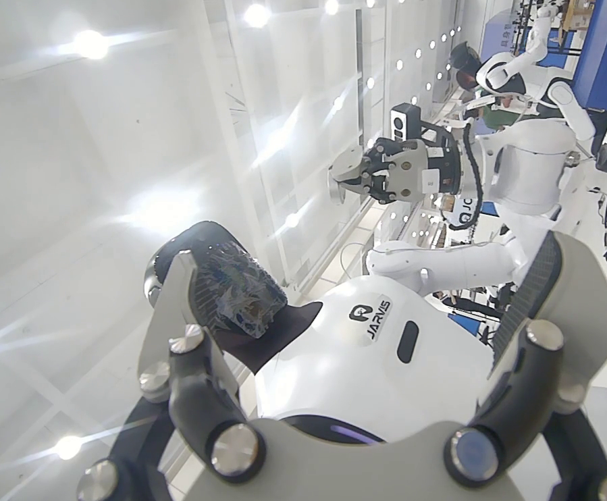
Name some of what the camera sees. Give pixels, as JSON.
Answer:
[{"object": "ring", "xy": [335, 189]}]

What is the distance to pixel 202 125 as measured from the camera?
3905mm

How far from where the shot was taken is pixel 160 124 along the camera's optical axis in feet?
11.729

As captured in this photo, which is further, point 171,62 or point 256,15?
point 256,15

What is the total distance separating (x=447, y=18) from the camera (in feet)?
23.361

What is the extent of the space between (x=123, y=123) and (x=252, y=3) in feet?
7.503

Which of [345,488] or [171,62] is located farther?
[171,62]

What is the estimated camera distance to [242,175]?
446.8 cm

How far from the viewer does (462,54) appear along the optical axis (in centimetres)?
185.2

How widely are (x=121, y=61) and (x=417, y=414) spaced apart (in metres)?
3.923

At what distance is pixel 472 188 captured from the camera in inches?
14.86

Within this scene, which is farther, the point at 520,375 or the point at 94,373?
the point at 94,373

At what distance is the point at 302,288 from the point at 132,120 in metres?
3.572

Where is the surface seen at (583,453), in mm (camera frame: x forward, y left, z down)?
(63, -62, 46)

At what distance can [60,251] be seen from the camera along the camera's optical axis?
3.236 meters

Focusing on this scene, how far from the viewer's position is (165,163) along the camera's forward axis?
12.220ft

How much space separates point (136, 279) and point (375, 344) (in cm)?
389.4

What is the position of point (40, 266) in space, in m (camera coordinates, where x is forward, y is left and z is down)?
(3.154, 2.379, 0.145)
